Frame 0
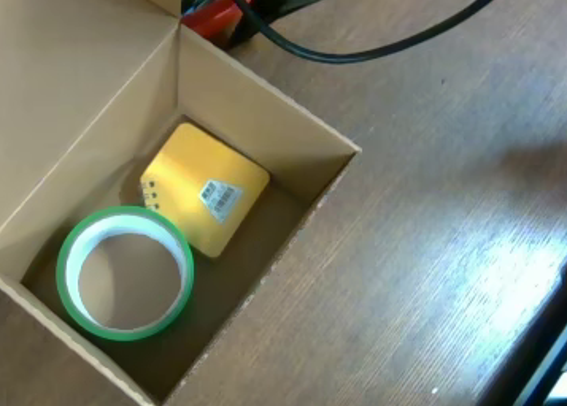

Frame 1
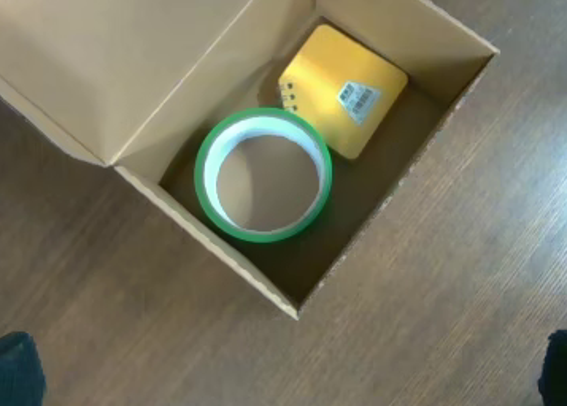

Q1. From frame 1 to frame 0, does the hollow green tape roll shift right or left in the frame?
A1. Left.

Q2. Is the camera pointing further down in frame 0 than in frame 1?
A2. No.

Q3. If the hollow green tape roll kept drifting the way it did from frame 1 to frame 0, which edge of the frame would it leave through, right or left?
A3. Left.

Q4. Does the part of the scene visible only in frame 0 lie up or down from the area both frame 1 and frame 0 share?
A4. Up.

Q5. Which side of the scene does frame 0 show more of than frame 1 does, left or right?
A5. Right.

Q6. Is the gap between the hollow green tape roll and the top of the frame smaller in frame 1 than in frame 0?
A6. Yes.

